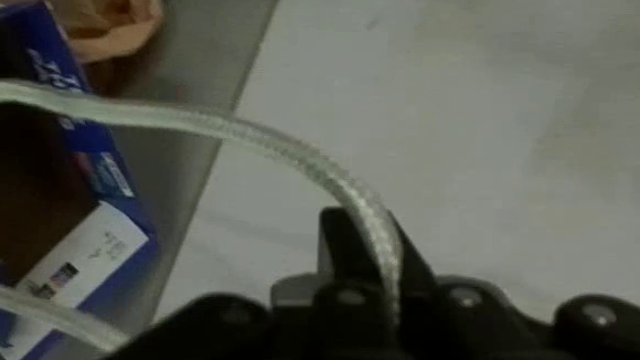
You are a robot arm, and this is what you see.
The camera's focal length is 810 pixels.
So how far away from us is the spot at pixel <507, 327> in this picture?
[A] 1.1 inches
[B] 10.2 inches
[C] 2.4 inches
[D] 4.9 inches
[D]
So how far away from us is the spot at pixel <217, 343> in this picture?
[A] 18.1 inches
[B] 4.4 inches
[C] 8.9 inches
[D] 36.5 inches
[B]
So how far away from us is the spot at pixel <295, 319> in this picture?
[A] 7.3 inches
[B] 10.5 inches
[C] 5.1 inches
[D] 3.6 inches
[C]
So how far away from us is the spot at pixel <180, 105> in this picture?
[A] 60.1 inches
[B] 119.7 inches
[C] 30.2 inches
[C]
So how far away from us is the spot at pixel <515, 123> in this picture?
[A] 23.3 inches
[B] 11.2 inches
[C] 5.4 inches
[A]
